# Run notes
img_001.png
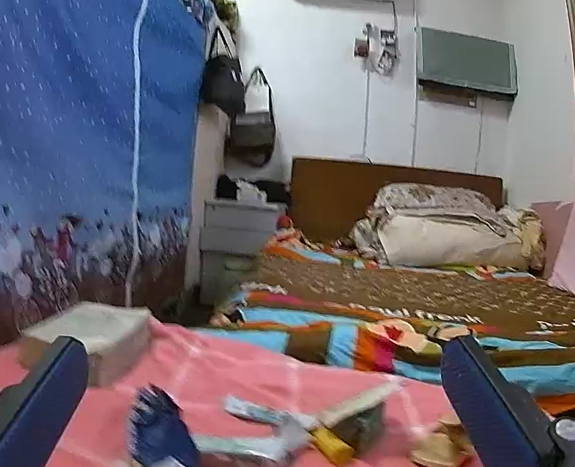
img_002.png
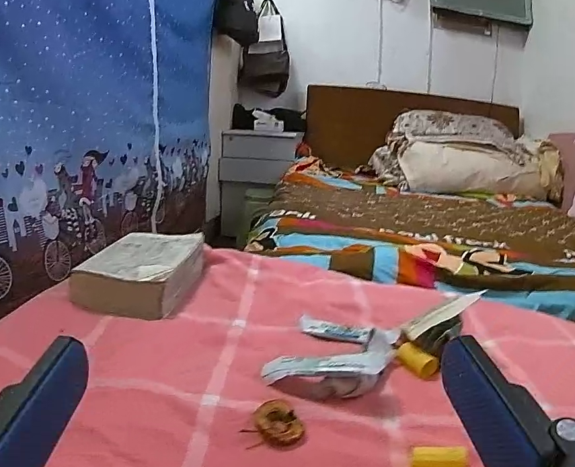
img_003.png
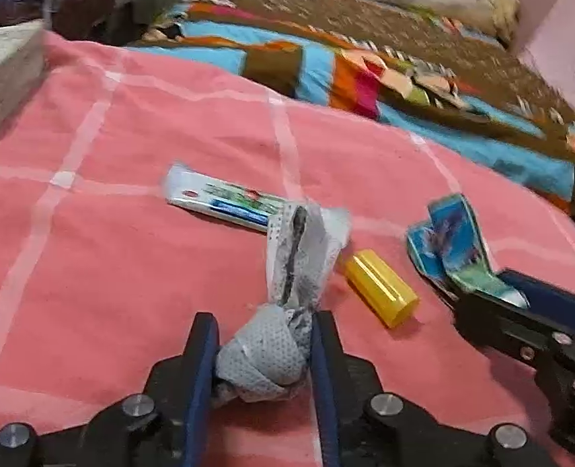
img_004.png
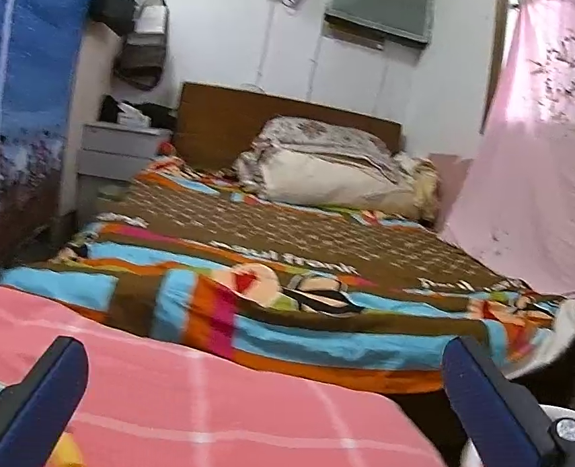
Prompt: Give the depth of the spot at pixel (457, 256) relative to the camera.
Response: Looks like 4.9 feet.

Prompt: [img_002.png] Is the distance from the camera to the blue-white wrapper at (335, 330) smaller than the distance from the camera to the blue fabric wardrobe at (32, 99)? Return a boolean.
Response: True

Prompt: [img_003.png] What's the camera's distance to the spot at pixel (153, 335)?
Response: Maybe 0.4 feet.

